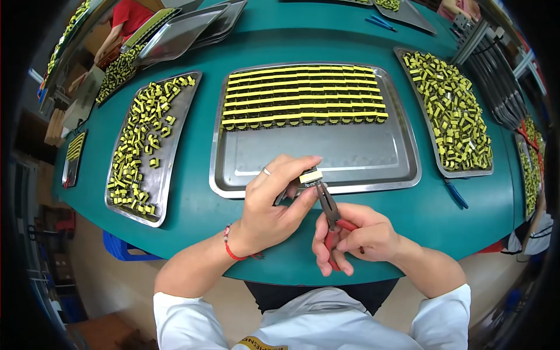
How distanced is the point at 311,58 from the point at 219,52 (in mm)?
276

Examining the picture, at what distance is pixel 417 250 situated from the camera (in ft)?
0.62

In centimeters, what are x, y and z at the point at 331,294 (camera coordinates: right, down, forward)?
(12.6, 32.2, 38.9)

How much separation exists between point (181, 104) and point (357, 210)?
17.82 inches

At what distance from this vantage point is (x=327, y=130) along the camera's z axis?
32.2 cm

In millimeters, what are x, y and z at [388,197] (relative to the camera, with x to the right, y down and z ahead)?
(177, 41, 268)

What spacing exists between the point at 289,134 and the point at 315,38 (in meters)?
0.35

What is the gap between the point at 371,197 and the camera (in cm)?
27.1

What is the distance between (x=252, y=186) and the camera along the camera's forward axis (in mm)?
197

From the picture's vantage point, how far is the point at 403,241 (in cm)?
19.5

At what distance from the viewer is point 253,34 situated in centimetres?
43.0

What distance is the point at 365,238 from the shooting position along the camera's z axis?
17.7 cm

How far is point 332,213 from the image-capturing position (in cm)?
18.9

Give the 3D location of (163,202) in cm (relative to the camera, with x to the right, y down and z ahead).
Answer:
(-24.1, 5.9, 29.6)

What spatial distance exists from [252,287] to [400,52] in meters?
0.83

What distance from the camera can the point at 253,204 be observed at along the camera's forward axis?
0.18 metres
